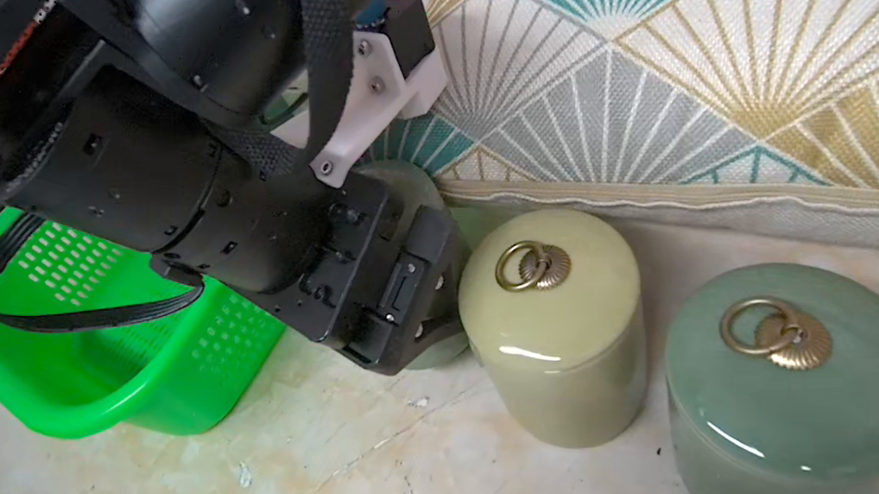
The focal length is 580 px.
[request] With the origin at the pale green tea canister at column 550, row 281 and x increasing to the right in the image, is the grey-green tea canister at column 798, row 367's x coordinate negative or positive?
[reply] positive
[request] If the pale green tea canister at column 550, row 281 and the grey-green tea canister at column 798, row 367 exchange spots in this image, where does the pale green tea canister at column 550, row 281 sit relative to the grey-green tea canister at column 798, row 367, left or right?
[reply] right
